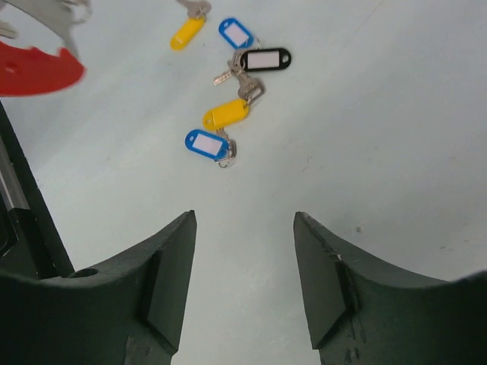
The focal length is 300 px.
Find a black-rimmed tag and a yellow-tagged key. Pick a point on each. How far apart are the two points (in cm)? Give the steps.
Black-rimmed tag: pixel (269, 58), depth ≈ 27.9 cm
Yellow-tagged key: pixel (232, 112), depth ≈ 28.1 cm
Difference in the image plane ≈ 6.1 cm
Depth difference = 28.1 − 27.9 = 0.2 cm
Distance = √(difference in the image plane² + depth difference²) = √(6.1² + 0.2²) = 6.1 cm
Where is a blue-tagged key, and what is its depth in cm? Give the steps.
Pixel: (232, 30)
Edge pixels: (228, 41), (243, 26)
Span in the image = √((243 − 228)² + (41 − 26)²) = 21 px
Real span ≈ 2.1 cm
Depth = focal length × real span ÷ span in the image = 300 × 2.1 ÷ 21 = 30.0 cm
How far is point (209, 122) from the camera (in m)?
0.292
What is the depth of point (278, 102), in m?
0.275
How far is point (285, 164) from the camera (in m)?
0.261
